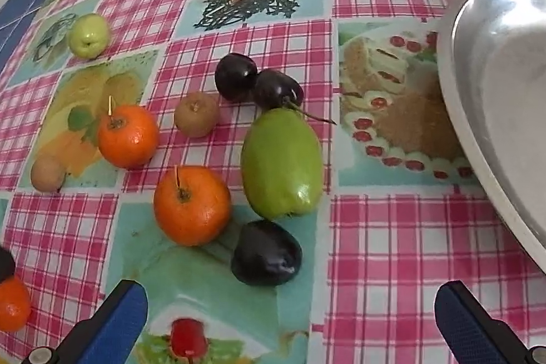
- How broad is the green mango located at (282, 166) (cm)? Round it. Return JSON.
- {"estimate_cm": 3}
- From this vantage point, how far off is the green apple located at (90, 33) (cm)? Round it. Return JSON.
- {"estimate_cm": 23}
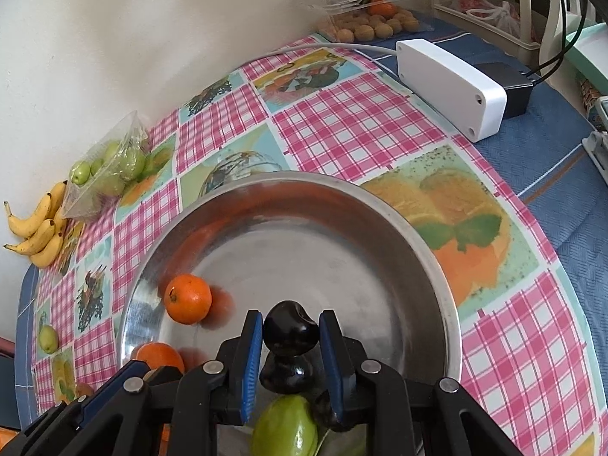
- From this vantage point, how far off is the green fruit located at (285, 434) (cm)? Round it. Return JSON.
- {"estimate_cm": 11}
